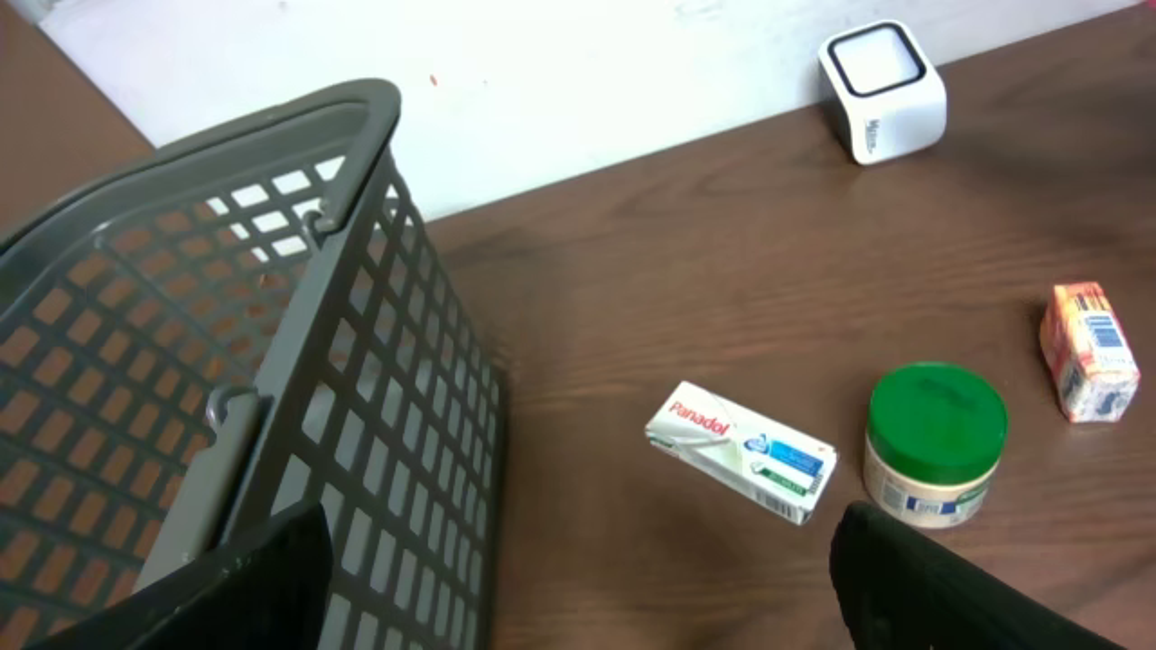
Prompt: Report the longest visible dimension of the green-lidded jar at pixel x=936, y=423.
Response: Looks like 9.3 cm.

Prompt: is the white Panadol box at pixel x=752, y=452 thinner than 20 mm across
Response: no

